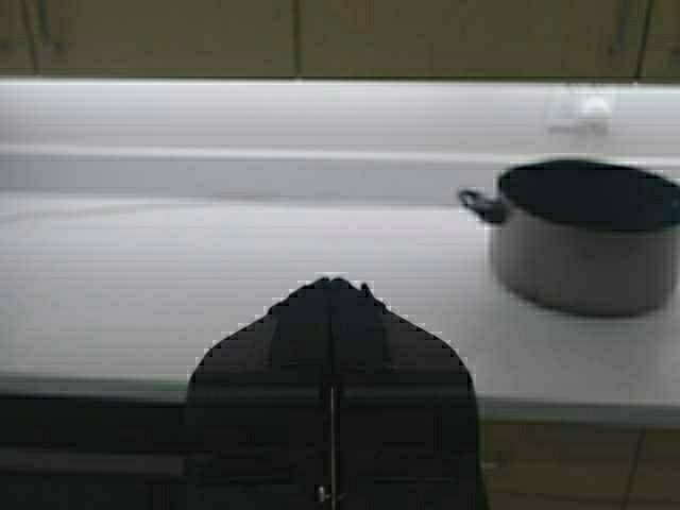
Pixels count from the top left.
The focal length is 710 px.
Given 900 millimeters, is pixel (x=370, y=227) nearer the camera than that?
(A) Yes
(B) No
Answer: B
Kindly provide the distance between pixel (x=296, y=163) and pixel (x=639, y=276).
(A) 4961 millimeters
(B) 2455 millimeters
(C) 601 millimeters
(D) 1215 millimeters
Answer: C
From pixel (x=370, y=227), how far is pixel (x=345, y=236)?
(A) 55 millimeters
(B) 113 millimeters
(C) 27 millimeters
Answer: A
